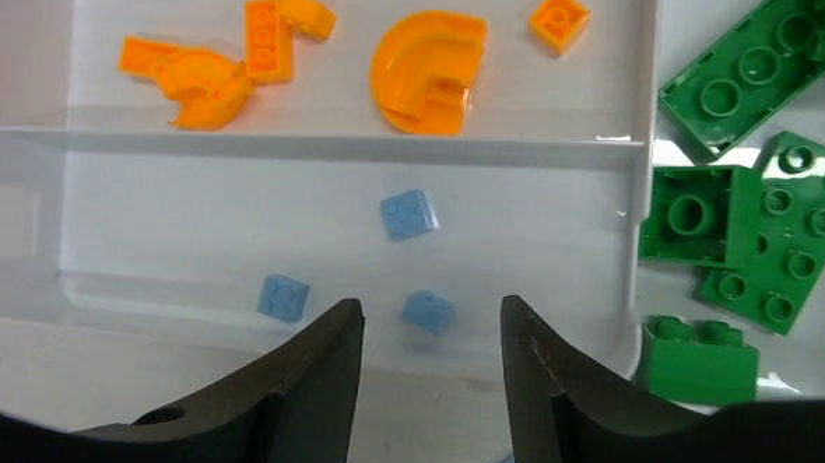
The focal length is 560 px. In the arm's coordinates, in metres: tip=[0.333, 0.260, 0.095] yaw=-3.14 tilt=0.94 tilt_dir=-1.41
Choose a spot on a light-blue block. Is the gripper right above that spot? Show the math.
Light-blue block: pixel (284, 295)
Going straight down, the gripper lands at: (475, 295)
Gap right in the image ≈ -0.077 m
Gap up in the image ≈ 0.001 m
Image right, in the arm's axes = (cos(yaw), sin(yaw)) = (cos(-3.14), sin(-3.14)) = (-1.000, -0.002)
Image up, in the arm's axes = (-sin(yaw), cos(yaw)) = (0.002, -1.000)
Move = gap right × image right + gap up × image up = -0.077 × (-1.000, -0.002) + 0.001 × (0.002, -1.000) = (0.077, -0.001) m
Goal = tip + move = (0.333, 0.260) + (0.077, -0.001) = (0.410, 0.259) m
Distance to move = √(0.077² + (-0.001)²) = 0.077 m
Lined up (within 0.02 m)? 0.077 ≥ 0.02, so no
